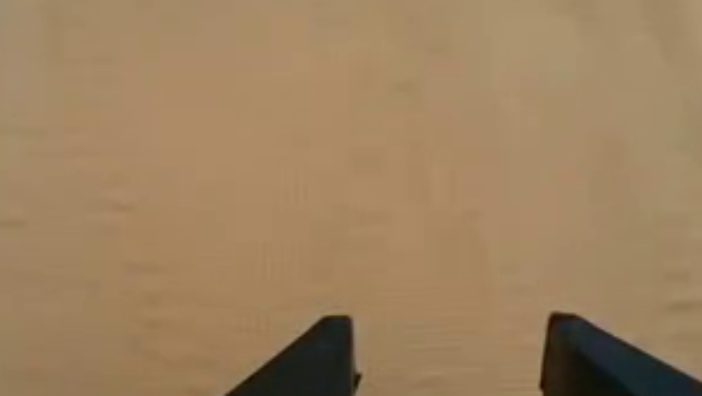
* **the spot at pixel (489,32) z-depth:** 21.0 centimeters.
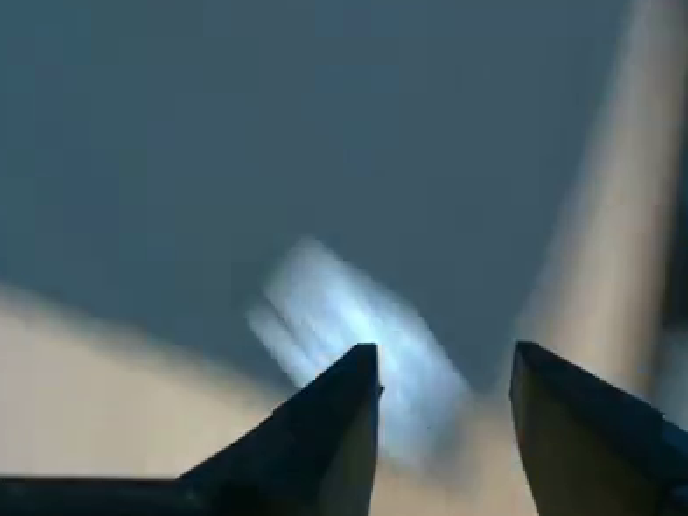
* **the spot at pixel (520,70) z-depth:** 19.4 centimeters.
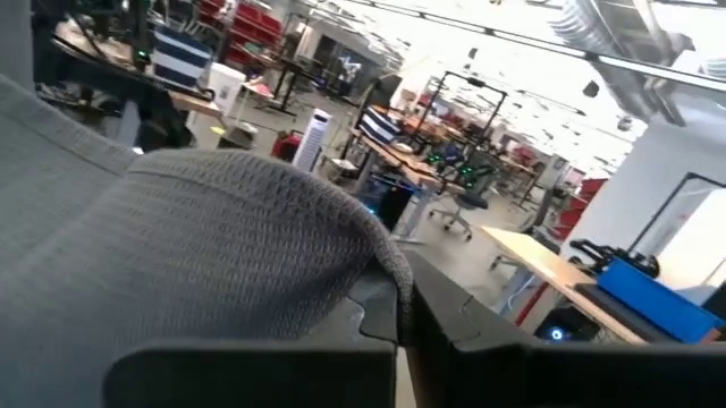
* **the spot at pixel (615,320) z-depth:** 192.9 centimeters.
